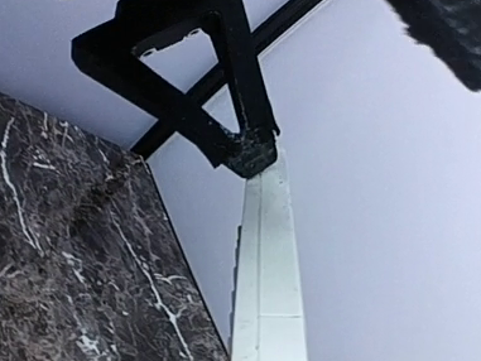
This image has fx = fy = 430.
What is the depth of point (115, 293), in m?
0.507
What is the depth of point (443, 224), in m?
0.542
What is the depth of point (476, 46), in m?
0.059
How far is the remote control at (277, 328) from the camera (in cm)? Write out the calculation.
Real size ≈ 1.4 cm
Edge pixels: (232, 328), (304, 328)
Size in pixels = 304 - 232 = 72 px
Depth = focal length × real size / size in pixels = 430 × 1.4 / 72 = 8.4 cm
